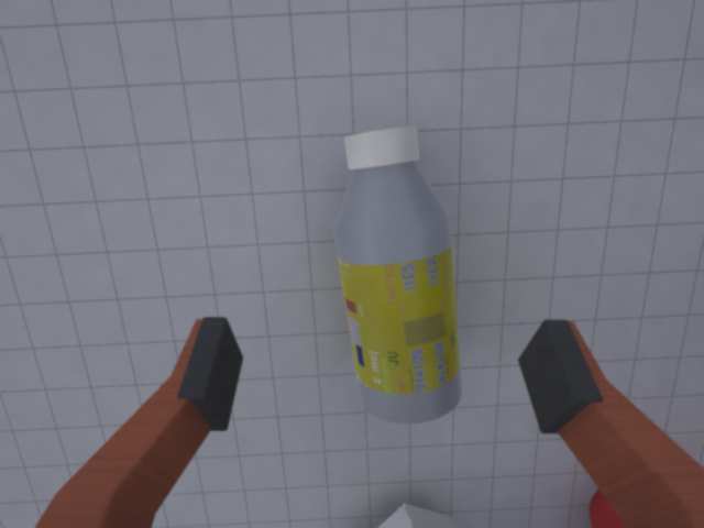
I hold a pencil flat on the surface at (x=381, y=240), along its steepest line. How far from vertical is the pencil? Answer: approx. 75°
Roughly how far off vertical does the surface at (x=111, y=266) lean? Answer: approx. 90°
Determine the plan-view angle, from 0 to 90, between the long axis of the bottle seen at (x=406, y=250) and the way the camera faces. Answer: approx. 4°
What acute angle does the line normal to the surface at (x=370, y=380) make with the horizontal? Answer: approx. 42°
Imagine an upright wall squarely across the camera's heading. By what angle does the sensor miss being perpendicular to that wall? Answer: approx. 15°
